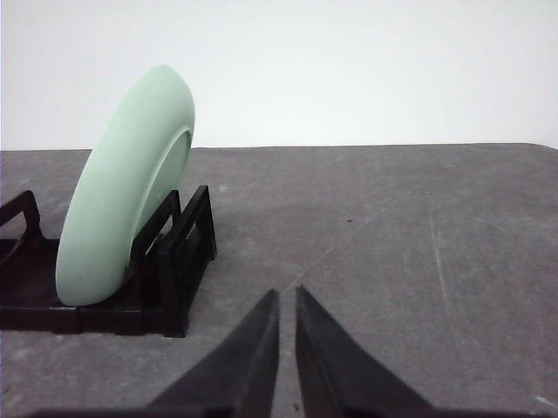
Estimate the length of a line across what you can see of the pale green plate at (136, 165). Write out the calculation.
Real span ≈ 17.5 cm
Opposite edges: (60, 299), (184, 83)
Span in the image = √((184 - 60)² + (299 - 83)²) = 249 px
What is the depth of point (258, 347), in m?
0.09
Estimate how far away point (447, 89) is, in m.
0.69
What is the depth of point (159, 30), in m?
0.66
